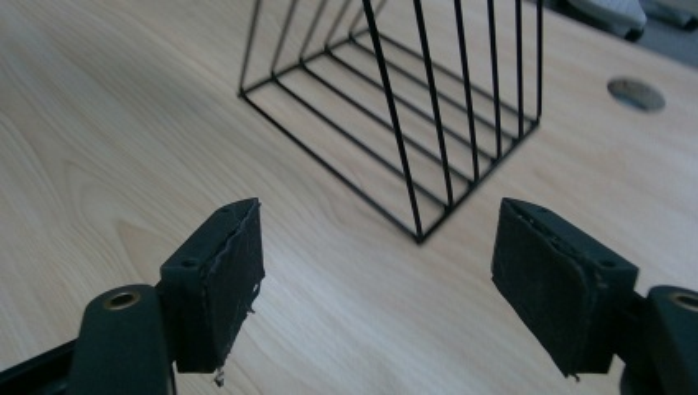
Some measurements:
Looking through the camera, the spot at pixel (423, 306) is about 0.20 m away.
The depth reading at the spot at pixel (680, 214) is 0.25 m.
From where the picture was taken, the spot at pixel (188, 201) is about 0.23 m away.
